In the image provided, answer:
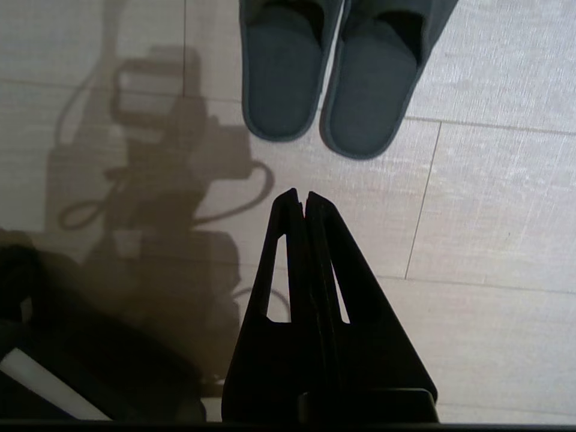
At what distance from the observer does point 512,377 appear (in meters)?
0.556

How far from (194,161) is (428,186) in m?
0.273

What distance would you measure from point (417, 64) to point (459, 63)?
0.051 metres

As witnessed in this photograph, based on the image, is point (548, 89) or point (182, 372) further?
point (182, 372)

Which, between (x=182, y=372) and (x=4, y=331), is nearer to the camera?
(x=4, y=331)

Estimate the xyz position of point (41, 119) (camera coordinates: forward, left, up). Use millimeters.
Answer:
(417, 277, 109)

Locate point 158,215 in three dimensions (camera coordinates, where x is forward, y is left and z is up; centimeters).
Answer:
(46.0, 15.8, 0.2)

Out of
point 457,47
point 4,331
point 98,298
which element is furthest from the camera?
point 98,298

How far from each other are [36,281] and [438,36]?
540 mm

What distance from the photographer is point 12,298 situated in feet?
1.323

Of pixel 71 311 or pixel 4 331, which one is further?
pixel 71 311

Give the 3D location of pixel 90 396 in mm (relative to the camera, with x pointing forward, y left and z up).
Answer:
(315, 167, -152)

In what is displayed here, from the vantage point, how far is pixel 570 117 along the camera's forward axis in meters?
0.431

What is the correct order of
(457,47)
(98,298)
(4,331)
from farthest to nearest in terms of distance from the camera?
1. (98,298)
2. (457,47)
3. (4,331)

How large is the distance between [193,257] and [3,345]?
0.224 meters

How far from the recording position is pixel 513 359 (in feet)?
1.789

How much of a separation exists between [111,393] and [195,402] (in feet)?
0.740

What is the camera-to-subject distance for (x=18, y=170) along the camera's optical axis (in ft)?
1.431

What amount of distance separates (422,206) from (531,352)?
27.7 centimetres

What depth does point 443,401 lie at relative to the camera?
56.5cm

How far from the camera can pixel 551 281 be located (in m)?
0.504

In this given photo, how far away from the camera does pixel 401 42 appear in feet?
1.264

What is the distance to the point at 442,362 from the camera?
544 mm
